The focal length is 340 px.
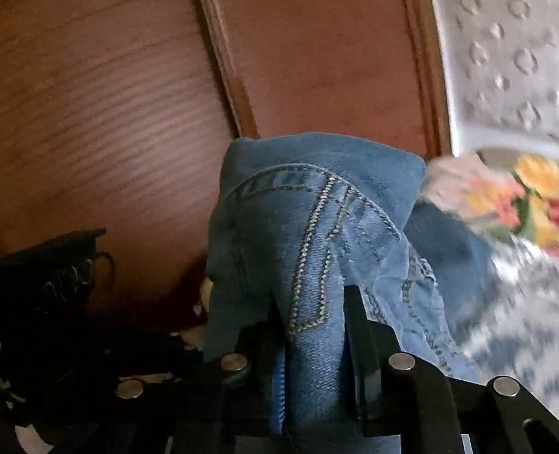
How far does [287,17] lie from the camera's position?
29.87 inches

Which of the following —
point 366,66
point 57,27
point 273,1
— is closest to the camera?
point 57,27

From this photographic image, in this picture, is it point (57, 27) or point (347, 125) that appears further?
point (347, 125)

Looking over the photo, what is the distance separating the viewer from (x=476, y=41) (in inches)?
63.25

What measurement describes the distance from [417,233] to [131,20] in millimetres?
681

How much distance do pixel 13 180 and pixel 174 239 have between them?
0.41m

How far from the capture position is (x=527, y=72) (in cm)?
144.3

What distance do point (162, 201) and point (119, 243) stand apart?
0.14 m

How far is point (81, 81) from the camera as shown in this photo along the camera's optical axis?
59.4cm

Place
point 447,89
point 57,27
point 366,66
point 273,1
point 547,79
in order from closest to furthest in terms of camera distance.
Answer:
point 57,27 < point 273,1 < point 366,66 < point 547,79 < point 447,89

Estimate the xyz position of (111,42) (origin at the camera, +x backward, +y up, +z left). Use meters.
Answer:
(-0.596, 0.372, 0.356)

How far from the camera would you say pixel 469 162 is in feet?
3.75

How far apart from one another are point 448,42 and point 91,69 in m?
2.01

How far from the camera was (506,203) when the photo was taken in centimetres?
94.2

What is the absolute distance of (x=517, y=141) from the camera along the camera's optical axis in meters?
1.72

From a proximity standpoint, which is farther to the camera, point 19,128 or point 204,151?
point 204,151

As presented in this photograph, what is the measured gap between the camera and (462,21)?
1.60 metres

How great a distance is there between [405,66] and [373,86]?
0.18 metres

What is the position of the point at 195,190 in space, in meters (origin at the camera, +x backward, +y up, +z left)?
(-0.800, 0.082, 0.195)

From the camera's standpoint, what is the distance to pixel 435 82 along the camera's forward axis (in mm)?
1106

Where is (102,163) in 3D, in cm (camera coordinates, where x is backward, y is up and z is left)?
(-67.1, 12.9, 37.6)

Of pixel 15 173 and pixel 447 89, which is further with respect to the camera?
pixel 447 89

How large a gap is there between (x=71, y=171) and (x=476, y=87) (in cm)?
211.4
